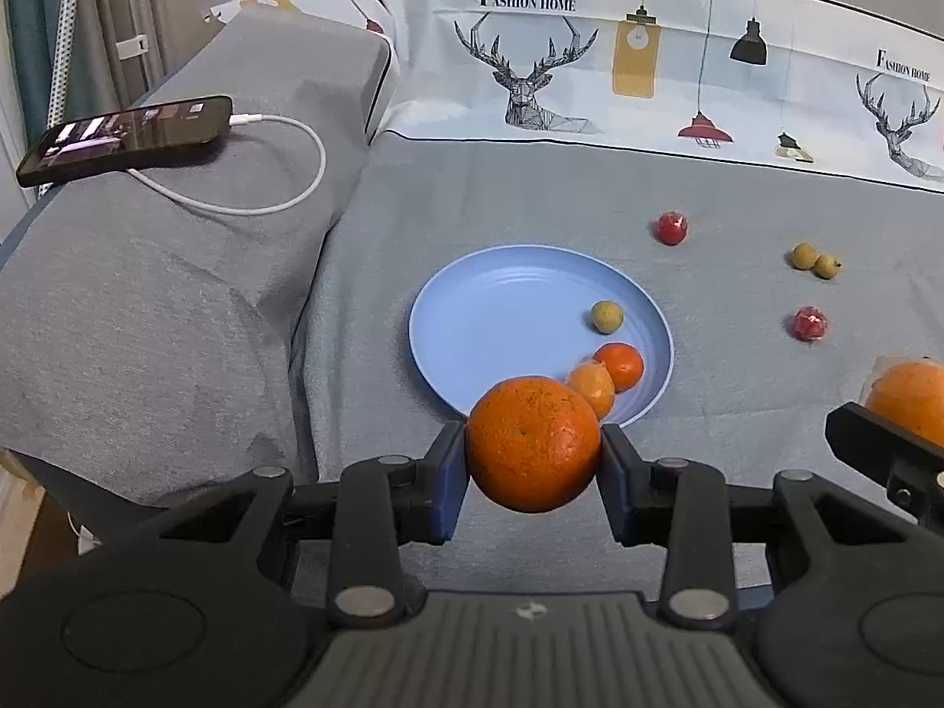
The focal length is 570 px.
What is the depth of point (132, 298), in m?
0.24
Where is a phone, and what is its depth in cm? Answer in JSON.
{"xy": [128, 138], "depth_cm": 29.2}
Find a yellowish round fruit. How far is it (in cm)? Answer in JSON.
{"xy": [607, 316], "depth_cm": 44.9}
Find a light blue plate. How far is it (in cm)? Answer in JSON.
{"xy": [491, 324], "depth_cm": 44.6}
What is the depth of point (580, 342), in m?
0.45
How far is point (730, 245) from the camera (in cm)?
57.5
